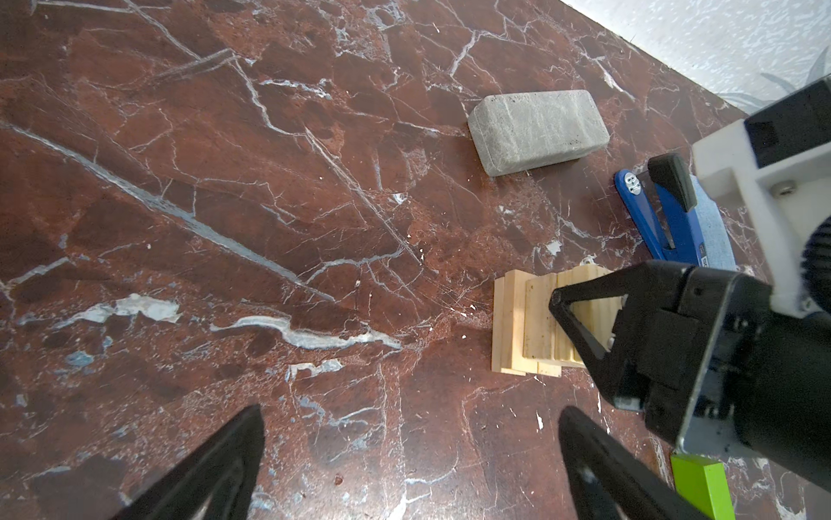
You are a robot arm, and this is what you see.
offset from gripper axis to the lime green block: 27.1 centimetres to the right, then 20.4 centimetres down.
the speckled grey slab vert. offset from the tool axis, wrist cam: 6.6 centimetres up.
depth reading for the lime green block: 27.3 centimetres.
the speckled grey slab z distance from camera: 28.6 centimetres.
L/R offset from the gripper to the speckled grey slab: 12.1 centimetres to the right.
